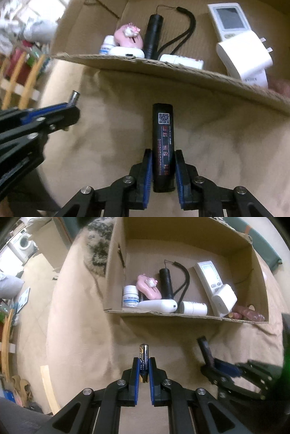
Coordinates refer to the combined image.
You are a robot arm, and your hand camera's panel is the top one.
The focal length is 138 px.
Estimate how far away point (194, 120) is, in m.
0.14
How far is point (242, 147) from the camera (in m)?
0.13
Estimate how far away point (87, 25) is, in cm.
12.9
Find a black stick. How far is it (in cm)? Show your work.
Position in the image: (163, 145)
Opposite edges: (152, 148), (174, 147)
Apparent span = sqrt((174 - 152)^2 + (148 - 147)^2) = 22 px
True span: about 1.9 cm
Distance = focal length * true span / apparent span = 138 * 1.9 / 22 = 11.9 cm
